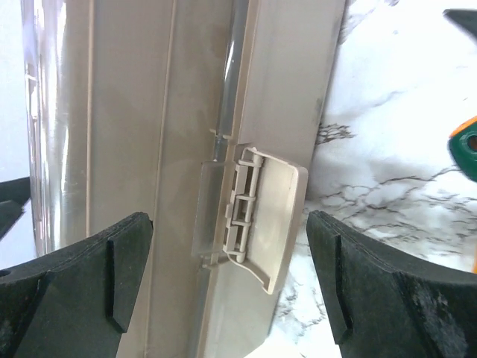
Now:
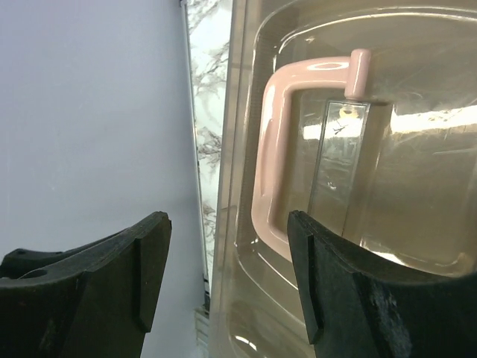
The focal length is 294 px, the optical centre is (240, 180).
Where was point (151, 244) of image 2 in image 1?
on the gripper
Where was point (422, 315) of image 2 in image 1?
on the gripper
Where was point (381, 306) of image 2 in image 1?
on the gripper
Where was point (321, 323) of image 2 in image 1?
on the gripper
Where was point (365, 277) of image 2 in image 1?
on the gripper
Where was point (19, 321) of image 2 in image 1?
on the gripper
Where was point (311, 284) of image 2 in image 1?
on the gripper
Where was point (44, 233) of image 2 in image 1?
out of view
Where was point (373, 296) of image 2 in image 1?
on the gripper
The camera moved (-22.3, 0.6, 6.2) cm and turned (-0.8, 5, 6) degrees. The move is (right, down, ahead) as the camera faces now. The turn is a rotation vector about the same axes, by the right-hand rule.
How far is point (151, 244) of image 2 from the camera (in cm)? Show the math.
In image 1: it moves with the camera, so can't triangulate
Depth by eye ≈ 11.9 cm
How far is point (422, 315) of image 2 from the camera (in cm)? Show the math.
In image 1: it moves with the camera, so can't triangulate
Depth by eye ≈ 4.7 cm
